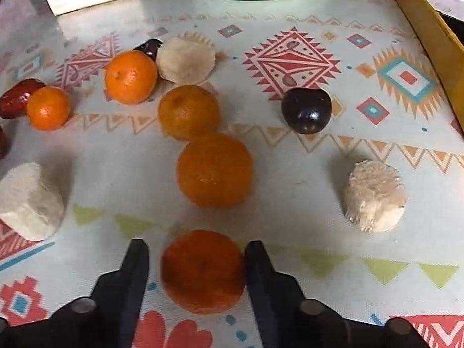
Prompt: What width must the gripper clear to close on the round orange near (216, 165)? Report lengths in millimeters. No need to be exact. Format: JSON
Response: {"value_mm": 34}

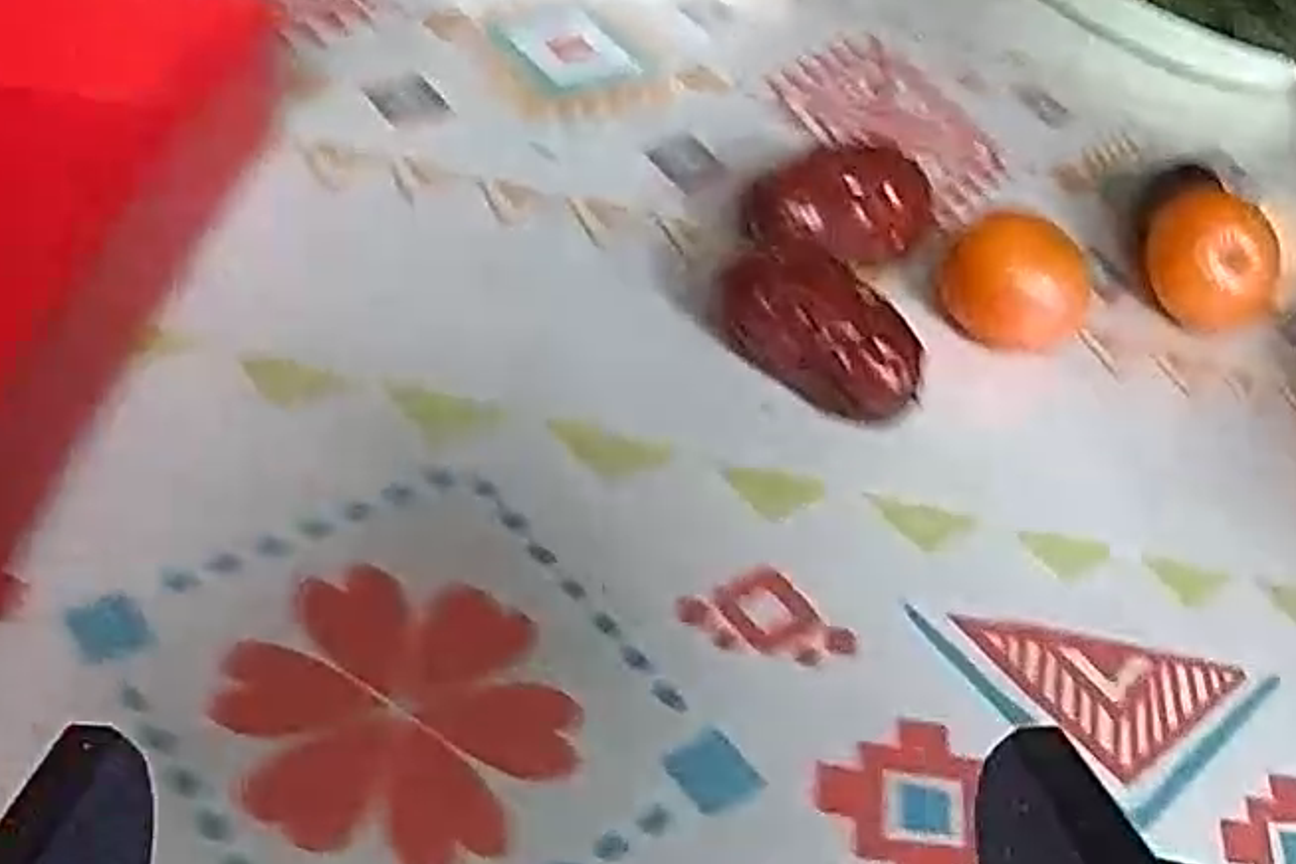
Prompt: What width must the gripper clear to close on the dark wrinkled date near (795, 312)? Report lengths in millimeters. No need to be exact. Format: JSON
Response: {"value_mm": 25}

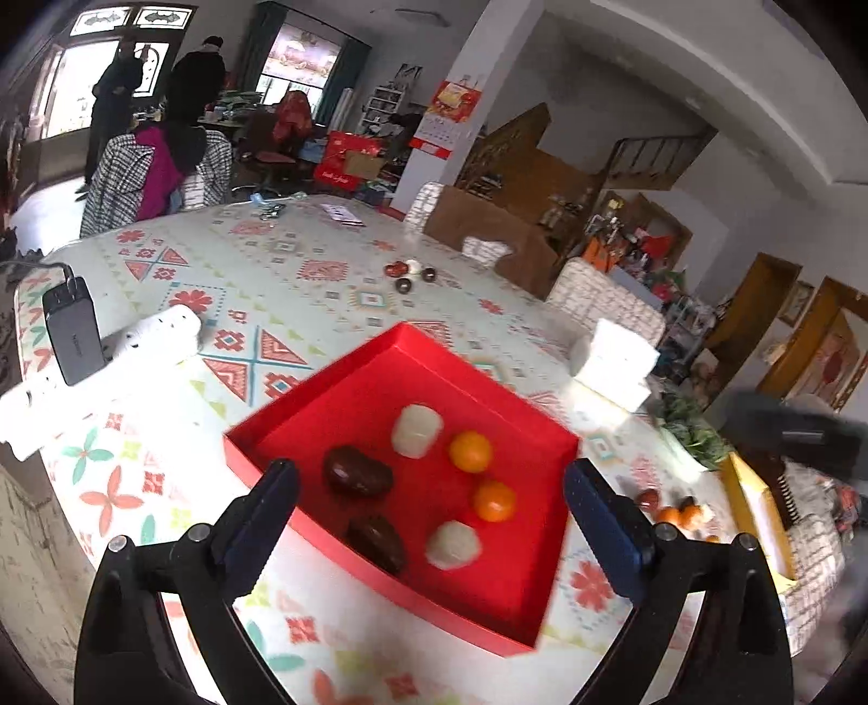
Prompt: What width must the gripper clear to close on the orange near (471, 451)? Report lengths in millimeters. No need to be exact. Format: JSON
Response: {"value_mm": 36}

